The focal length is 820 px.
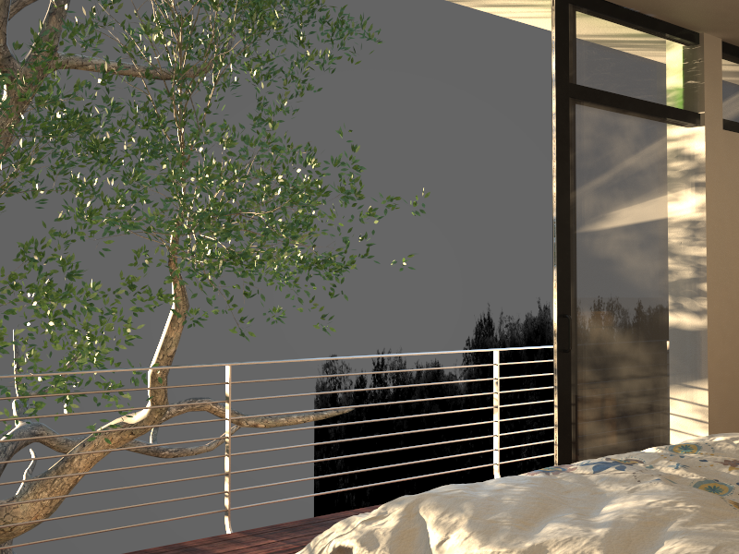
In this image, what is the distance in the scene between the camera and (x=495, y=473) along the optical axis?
15.6ft

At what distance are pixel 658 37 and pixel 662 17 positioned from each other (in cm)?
10

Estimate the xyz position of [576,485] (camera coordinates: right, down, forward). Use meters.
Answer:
(0.54, 0.54, 2.09)

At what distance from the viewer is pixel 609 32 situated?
3786 millimetres

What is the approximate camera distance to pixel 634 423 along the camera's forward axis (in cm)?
382

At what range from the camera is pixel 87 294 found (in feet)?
20.6

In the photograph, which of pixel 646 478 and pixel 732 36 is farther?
pixel 732 36

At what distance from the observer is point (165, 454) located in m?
13.3

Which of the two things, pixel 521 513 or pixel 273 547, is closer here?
pixel 521 513

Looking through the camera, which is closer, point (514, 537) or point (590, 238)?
point (514, 537)

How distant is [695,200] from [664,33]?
87cm

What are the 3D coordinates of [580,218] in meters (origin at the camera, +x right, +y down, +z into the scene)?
(0.96, -0.27, 3.65)

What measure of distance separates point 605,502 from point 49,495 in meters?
9.12

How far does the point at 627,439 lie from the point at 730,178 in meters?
1.57

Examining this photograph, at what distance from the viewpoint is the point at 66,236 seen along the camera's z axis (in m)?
7.64

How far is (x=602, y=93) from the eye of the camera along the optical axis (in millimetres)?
3741

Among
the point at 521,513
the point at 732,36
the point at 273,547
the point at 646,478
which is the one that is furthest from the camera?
the point at 732,36

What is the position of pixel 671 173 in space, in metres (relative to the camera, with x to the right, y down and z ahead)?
(1.53, -0.53, 4.02)

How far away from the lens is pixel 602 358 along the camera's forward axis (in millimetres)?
3711

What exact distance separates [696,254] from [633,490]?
2.48 meters

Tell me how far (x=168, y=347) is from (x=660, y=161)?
6184mm

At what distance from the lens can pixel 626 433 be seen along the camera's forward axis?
12.4 feet

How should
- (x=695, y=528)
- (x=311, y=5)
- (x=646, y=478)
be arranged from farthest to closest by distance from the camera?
(x=311, y=5), (x=646, y=478), (x=695, y=528)
